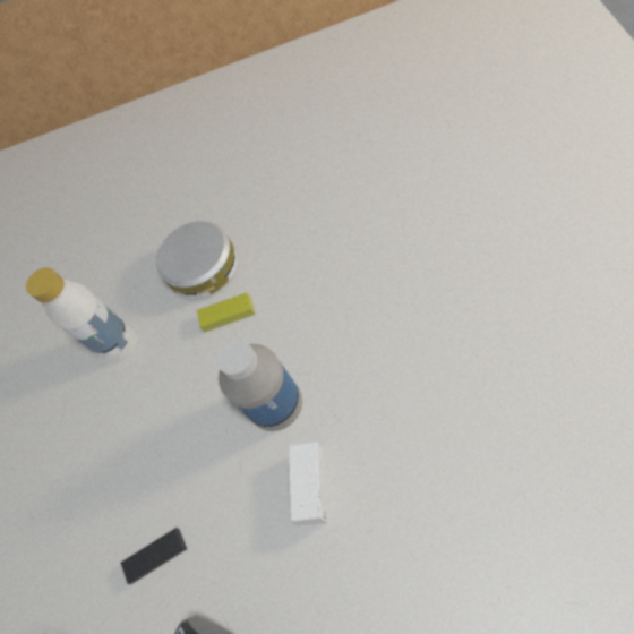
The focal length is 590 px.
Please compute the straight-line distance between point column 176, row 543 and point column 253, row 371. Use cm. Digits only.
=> 17.6
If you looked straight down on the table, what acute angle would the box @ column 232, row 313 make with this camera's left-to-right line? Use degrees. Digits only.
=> 15
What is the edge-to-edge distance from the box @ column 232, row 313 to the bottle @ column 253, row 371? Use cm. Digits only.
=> 7.6
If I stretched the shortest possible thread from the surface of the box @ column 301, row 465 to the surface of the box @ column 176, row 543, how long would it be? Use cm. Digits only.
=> 10.2
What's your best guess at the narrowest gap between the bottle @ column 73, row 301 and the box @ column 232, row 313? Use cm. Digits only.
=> 7.5
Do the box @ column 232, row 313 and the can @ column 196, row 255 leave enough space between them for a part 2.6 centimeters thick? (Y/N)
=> N.
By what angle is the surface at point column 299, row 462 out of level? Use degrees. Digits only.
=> 0
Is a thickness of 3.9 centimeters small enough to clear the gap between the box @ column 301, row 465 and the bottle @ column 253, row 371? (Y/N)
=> N.
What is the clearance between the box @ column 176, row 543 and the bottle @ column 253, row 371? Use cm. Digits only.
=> 11.3
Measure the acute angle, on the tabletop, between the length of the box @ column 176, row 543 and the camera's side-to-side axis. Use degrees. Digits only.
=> 29
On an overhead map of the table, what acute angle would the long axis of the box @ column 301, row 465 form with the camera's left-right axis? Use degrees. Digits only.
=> 87
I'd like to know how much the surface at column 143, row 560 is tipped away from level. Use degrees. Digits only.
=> 0
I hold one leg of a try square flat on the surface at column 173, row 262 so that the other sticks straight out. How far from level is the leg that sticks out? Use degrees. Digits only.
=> 90
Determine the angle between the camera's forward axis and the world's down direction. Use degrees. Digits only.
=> 31
